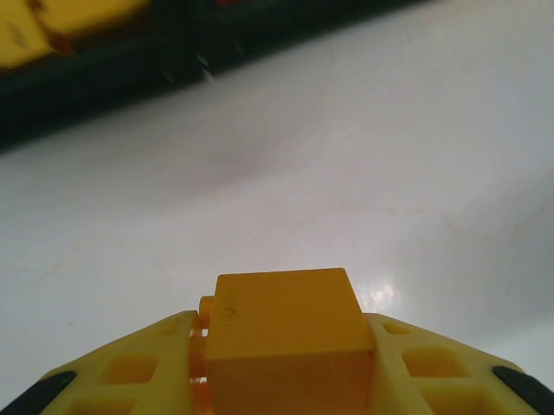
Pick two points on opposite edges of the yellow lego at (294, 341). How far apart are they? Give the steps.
True span ≈ 3.7 cm
Edge pixels: (207, 341), (375, 341)
Span in pixels = 375 - 207 = 168 px
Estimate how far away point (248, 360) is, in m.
0.073
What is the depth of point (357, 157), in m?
0.188
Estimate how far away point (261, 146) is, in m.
0.182
